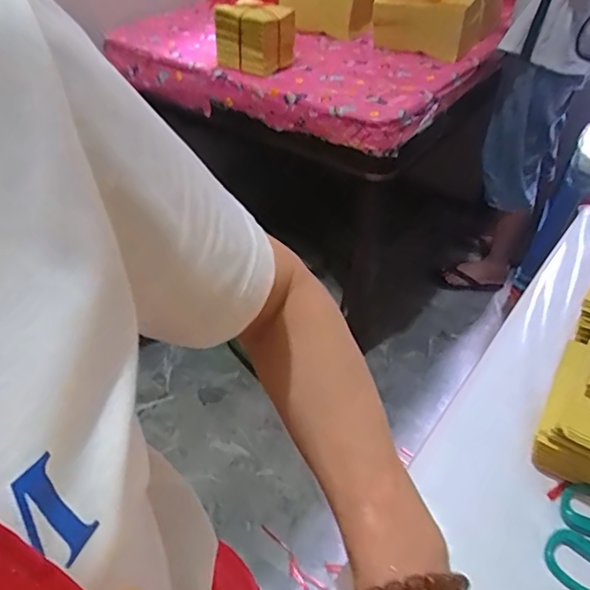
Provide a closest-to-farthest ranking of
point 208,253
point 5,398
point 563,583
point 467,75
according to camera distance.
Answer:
point 5,398
point 208,253
point 563,583
point 467,75

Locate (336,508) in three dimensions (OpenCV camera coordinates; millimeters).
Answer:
(23, 114, 276)

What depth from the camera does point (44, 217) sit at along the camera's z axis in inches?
6.44

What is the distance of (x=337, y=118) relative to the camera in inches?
44.17

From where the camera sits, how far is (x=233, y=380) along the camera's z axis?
64.69 inches

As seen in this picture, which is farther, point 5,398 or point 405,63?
point 405,63

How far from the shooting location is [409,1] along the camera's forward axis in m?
1.393

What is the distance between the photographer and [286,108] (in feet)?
3.973

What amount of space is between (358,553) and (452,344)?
1629 millimetres

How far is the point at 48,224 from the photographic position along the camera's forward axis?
0.538 feet

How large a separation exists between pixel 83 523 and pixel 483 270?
6.276ft

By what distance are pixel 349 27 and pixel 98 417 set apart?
1471 mm

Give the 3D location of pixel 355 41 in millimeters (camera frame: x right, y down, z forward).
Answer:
(165, -696, 1411)

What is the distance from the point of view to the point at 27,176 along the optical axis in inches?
6.35

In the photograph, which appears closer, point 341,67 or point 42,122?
point 42,122

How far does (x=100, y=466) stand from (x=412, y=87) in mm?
1262

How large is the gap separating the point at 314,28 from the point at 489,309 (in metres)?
1.149

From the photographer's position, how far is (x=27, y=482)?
0.140 m

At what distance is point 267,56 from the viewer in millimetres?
1269

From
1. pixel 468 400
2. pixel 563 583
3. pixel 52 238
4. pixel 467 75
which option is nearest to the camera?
pixel 52 238

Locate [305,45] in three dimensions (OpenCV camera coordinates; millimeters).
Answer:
(30, -702, 1448)

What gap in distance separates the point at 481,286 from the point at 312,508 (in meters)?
1.041
